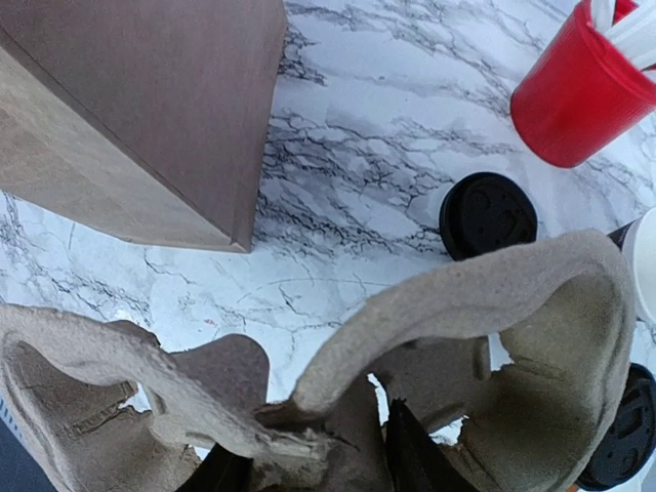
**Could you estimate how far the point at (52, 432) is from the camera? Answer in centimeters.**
8.0

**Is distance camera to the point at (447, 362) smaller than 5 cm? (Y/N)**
N

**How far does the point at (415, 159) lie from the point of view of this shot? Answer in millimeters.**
299

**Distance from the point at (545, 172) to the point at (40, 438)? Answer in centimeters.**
40.3

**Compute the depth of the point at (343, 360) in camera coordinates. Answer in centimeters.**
6.3

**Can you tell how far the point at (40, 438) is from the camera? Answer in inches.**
3.1

